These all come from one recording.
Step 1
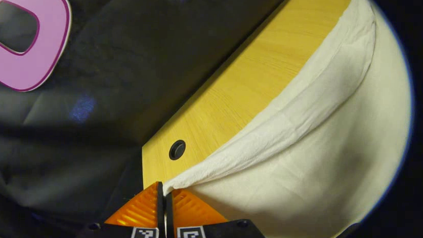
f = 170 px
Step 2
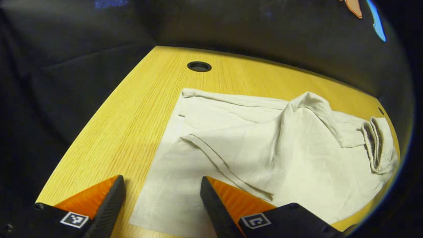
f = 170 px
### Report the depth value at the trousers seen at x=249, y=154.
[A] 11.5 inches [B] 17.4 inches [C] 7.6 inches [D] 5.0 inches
C

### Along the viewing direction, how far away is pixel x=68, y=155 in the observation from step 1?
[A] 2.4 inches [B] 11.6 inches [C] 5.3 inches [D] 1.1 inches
B

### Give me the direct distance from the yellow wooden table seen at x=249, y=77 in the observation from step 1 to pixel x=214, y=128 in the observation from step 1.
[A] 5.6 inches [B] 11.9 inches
A

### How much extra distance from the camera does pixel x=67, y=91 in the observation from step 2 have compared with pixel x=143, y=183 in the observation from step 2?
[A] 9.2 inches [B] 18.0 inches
A

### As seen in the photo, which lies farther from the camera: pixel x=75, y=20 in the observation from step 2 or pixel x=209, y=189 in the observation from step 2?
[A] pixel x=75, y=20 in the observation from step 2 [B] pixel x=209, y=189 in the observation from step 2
A

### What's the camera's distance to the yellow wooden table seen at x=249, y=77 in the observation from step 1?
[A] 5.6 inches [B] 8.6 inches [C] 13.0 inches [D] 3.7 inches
C

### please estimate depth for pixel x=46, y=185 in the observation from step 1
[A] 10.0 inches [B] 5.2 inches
A

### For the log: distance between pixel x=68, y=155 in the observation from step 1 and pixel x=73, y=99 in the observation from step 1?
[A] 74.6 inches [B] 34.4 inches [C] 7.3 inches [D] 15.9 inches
C

